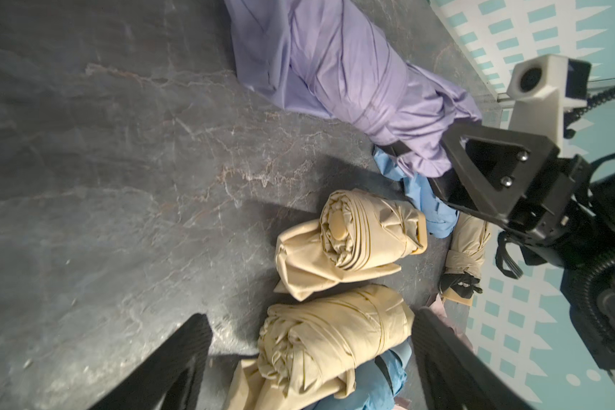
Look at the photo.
### What is the depth gap between the gripper fingertips and the beige umbrella at column 333, row 341, along the approach direction only (inches)? Just the number.
2.1

### Which direction and how far sideways to align the fingertips with the beige umbrella at column 333, row 341 (inches)? Just the number. Count right as positive.
0.8

### tell me up or down in the wrist image to point at the beige umbrella at column 333, row 341
down

